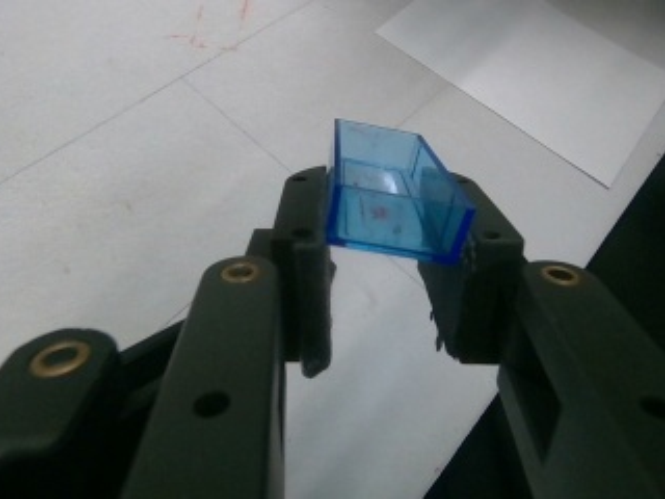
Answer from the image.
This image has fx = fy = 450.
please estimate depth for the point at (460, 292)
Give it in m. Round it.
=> I'd say 0.09m.
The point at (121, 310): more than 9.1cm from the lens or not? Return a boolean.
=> true
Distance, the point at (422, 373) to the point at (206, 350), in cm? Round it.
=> roughly 12cm
